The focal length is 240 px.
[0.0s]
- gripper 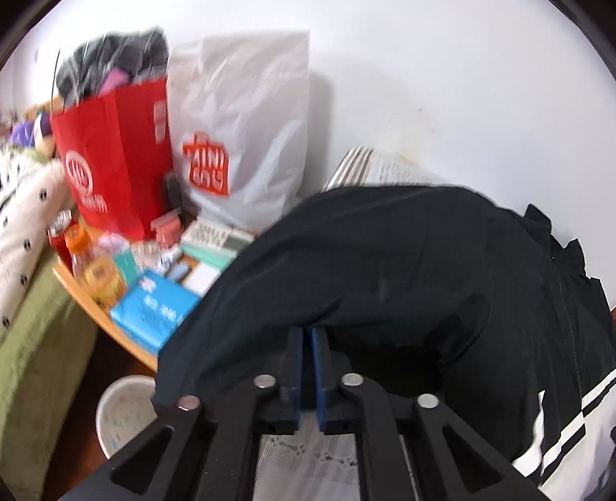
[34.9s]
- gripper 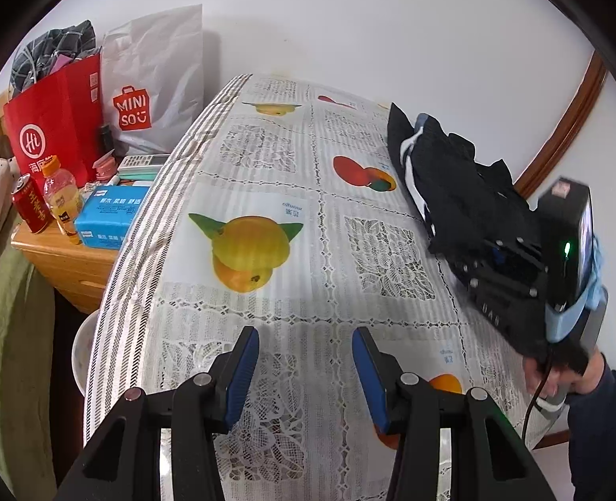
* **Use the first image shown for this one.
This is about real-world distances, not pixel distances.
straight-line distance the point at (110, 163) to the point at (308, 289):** 34.3 centimeters
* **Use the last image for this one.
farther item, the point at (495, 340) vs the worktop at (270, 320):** the point at (495, 340)
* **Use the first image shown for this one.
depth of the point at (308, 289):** 14.4 centimeters
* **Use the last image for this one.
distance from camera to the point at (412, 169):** 23.4 centimeters
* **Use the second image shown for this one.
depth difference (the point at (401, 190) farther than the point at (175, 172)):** 8.9 centimeters
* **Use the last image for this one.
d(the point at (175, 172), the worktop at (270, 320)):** 15.4 centimeters
